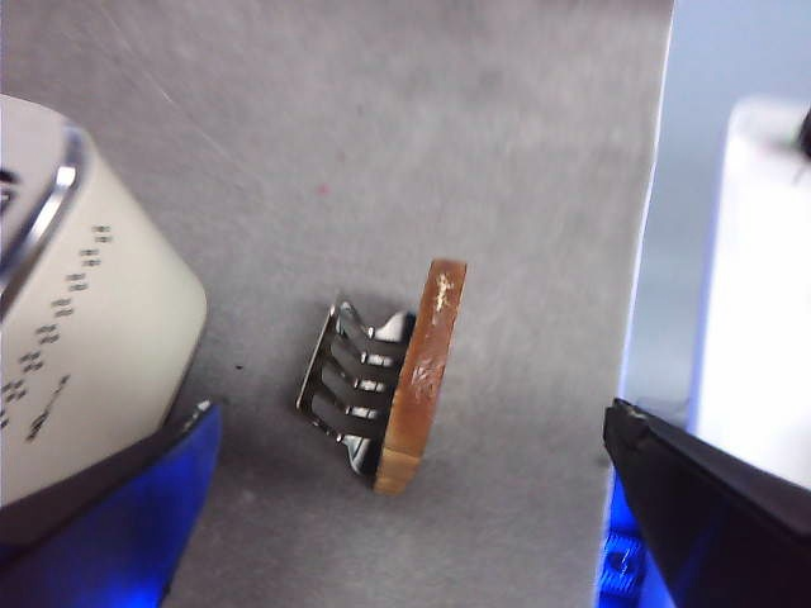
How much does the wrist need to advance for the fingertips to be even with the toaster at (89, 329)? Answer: 14.7 centimetres
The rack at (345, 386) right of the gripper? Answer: no
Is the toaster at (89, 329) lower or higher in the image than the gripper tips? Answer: higher
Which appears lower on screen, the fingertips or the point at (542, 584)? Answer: the point at (542, 584)
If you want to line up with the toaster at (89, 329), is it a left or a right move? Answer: left
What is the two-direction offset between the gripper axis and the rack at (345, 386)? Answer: left 4.8 centimetres / down 12.0 centimetres
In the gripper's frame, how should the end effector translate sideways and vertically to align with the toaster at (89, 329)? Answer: left 16.0 centimetres / down 3.9 centimetres
